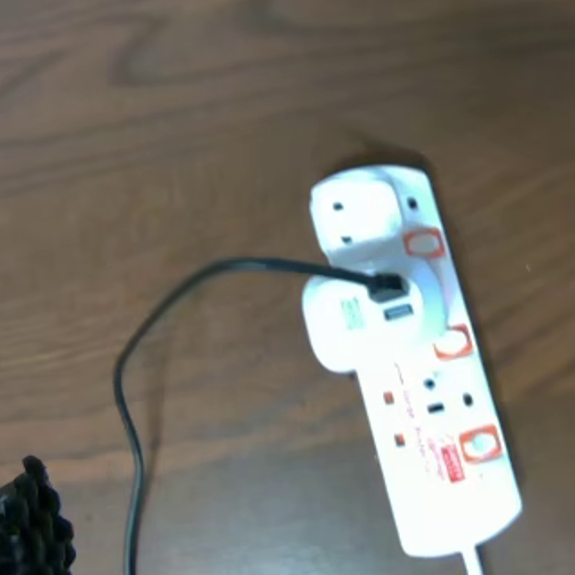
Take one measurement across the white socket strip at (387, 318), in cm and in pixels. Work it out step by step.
Actual span ≈ 20.8 cm
Edge pixels: (345, 173), (454, 551)
Span in pixels = sqrt((454 - 345)^2 + (551 - 173)^2) = 393 px
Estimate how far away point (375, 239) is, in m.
0.319
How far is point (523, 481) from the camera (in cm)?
32.1
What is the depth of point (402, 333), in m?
0.282
